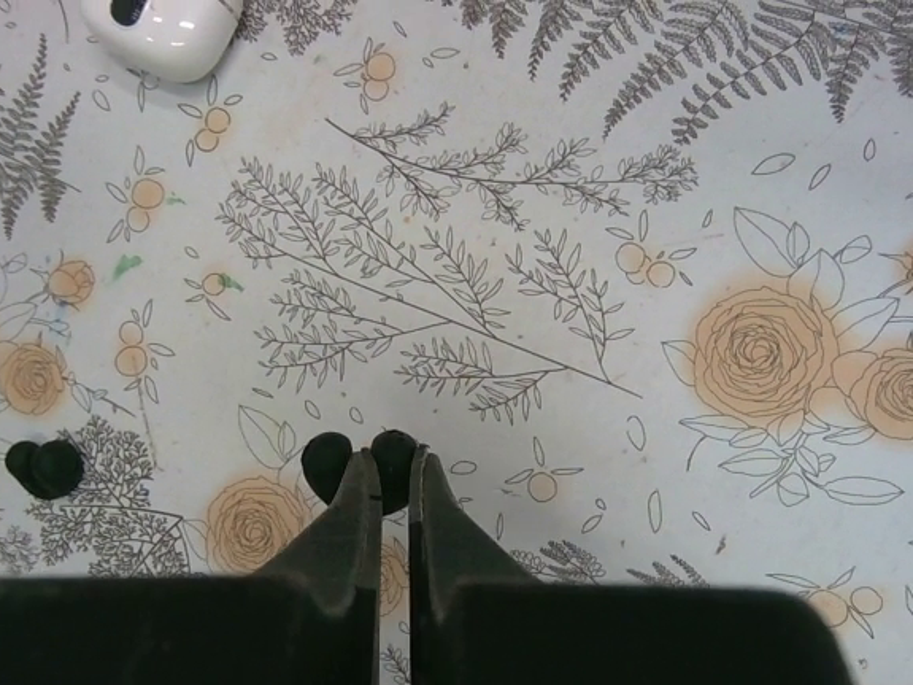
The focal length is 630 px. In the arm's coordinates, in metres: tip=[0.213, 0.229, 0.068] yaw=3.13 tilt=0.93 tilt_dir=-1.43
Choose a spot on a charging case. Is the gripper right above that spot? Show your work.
Charging case: pixel (170, 38)
Where the gripper would land: (435, 454)
Offset right in the picture ≈ -0.085 m
Offset up in the picture ≈ 0.135 m
Picture right, in the arm's axes = (cos(yaw), sin(yaw)) = (cos(3.13), sin(3.13)) = (-1.000, 0.012)
Picture up, in the arm's axes = (-sin(yaw), cos(yaw)) = (-0.012, -1.000)
Move = offset right * picture right + offset up * picture up = -0.085 * (-1.000, 0.012) + 0.135 * (-0.012, -1.000) = (0.083, -0.136) m
Goal = tip + move = (0.213, 0.229) + (0.083, -0.136) = (0.296, 0.093) m
Length of the move = sqrt(0.083^2 + (-0.136)^2) = 0.159 m
Lined up (within 0.02 m)? 0.159 >= 0.02, so no
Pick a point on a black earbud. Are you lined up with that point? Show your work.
Black earbud: pixel (50, 469)
Where the gripper would land: (435, 454)
Offset right in the picture ≈ -0.135 m
Offset up in the picture ≈ -0.008 m
Picture right, in the arm's axes = (cos(yaw), sin(yaw)) = (cos(3.13), sin(3.13)) = (-1.000, 0.012)
Picture up, in the arm's axes = (-sin(yaw), cos(yaw)) = (-0.012, -1.000)
Move = offset right * picture right + offset up * picture up = -0.135 * (-1.000, 0.012) + (-0.008) * (-0.012, -1.000) = (0.135, 0.006) m
Goal = tip + move = (0.213, 0.229) + (0.135, 0.006) = (0.348, 0.235) m
Length of the move = sqrt(0.135^2 + 0.006^2) = 0.135 m
Lined up (within 0.02 m)? 0.135 >= 0.02, so no
